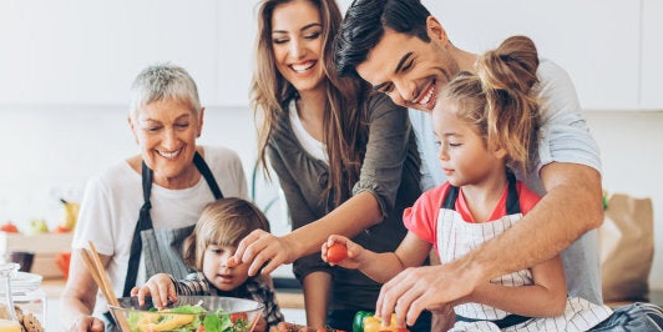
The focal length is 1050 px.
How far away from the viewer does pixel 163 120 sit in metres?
2.38

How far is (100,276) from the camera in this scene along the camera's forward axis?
1828 mm

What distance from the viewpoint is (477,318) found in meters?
2.00

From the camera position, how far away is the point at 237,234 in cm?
233

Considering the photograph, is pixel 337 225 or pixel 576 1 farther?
pixel 576 1

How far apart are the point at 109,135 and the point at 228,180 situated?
1.63m

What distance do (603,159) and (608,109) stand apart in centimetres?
40

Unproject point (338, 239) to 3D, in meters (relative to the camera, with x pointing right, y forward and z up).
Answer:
(0.01, 1.95, -0.14)

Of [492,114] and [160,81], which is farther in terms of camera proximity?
[160,81]

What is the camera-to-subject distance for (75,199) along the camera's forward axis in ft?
13.2

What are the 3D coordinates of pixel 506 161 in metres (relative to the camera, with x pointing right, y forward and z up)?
(0.35, 2.09, 0.01)

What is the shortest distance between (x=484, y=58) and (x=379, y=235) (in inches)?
25.0

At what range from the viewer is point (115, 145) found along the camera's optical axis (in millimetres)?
4118

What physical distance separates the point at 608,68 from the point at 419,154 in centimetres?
120

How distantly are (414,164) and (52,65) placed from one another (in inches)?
68.2

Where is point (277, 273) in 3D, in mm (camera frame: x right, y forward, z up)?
(-200, 3868, -397)

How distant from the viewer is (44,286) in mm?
3586

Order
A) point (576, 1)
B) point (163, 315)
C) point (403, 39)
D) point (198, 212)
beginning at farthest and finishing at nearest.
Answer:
point (576, 1) → point (198, 212) → point (403, 39) → point (163, 315)

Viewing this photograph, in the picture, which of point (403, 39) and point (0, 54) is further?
point (0, 54)

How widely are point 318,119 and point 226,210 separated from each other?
1.05ft

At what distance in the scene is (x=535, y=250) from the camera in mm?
1805

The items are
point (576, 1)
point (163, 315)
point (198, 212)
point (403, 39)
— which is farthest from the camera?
point (576, 1)

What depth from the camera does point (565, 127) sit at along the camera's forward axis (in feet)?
6.50
